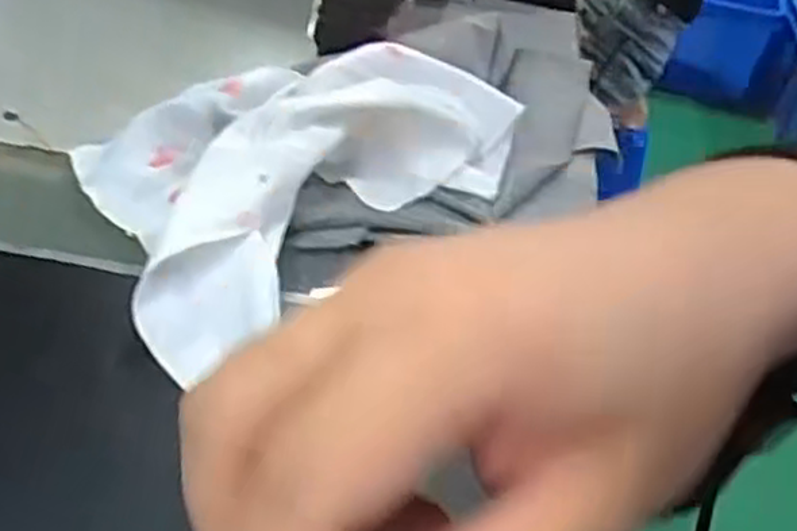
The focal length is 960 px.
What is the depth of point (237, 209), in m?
0.34
